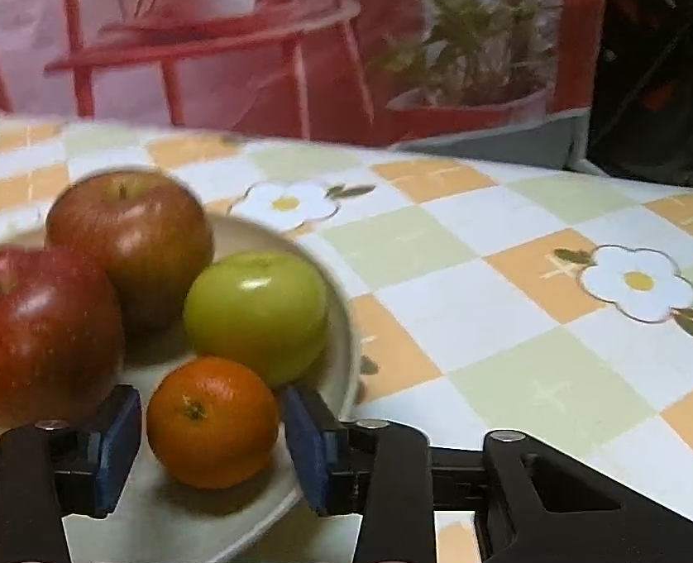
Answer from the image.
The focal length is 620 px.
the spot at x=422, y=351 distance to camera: 22.6 cm
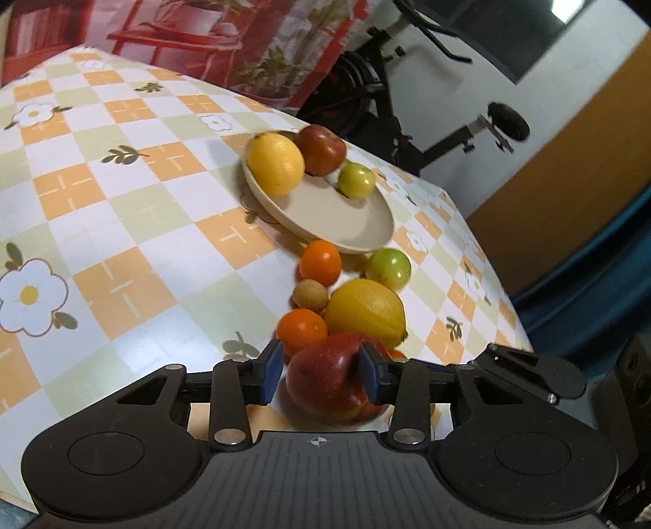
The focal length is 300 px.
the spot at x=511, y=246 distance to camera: 83.6 cm
